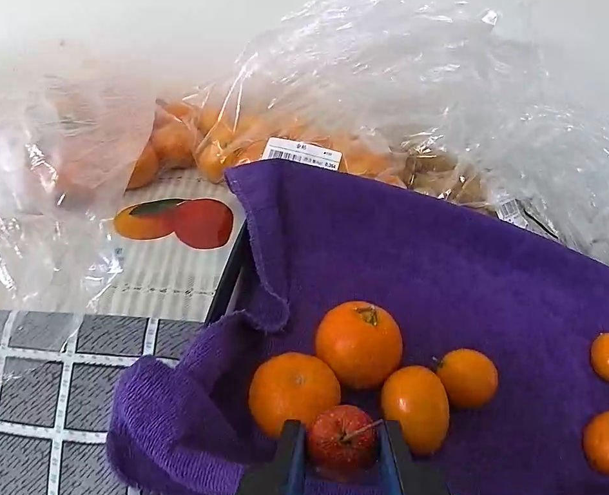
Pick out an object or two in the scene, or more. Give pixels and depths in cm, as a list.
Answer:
- small red fruit [343, 443]: 10.3 cm
- purple towel [444, 271]: 26.5 cm

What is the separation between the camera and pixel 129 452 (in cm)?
12.9

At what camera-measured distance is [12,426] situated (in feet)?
0.46

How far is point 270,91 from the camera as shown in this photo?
29.8 cm

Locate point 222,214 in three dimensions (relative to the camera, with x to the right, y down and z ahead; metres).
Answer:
(-0.058, -0.024, 0.277)

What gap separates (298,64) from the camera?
29.6 centimetres

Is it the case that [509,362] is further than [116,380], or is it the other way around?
[509,362]

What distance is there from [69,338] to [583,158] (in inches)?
17.15

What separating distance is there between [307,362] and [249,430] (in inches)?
1.56

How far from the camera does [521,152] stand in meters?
0.32

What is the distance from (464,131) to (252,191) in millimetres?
205

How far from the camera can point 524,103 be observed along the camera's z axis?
1.033 feet

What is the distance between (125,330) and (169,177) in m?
0.16

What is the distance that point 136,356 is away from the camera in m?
0.18

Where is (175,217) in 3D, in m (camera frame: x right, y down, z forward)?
(-0.090, -0.023, 0.268)

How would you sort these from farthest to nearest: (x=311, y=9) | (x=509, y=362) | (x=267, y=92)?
(x=267, y=92)
(x=311, y=9)
(x=509, y=362)

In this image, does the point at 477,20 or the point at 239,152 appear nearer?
the point at 477,20

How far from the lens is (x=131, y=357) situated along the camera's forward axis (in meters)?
0.18
